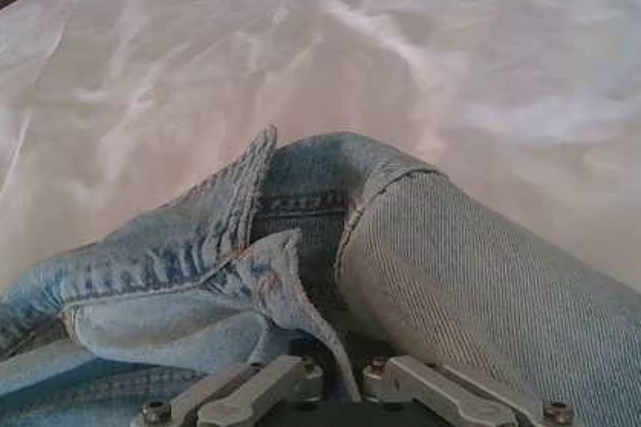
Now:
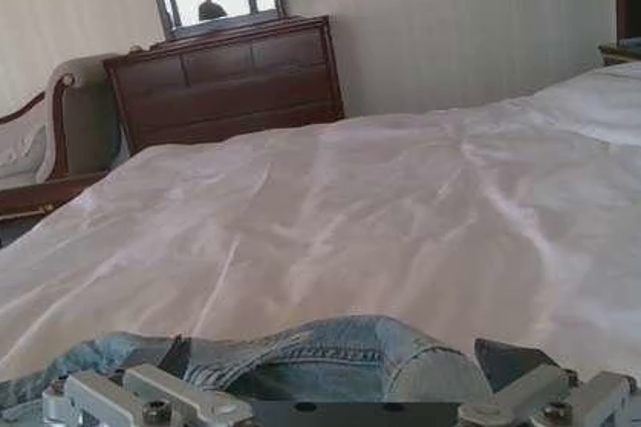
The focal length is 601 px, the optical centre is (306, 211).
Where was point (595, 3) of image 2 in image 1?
out of view
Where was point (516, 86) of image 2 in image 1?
out of view
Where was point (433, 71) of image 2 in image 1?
out of view
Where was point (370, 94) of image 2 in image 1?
out of view
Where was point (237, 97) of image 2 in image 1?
out of view
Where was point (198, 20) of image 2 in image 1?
out of view
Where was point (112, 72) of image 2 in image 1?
out of view
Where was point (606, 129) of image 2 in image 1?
out of view
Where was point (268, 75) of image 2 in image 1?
out of view
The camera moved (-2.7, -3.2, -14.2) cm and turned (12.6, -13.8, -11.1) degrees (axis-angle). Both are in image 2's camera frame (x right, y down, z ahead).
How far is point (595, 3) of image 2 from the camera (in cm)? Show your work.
In image 1: out of view, so can't triangulate
Estimated depth: about 331.6 cm
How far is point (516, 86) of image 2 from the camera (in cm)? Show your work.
In image 1: out of view, so can't triangulate
Estimated depth: about 347.6 cm
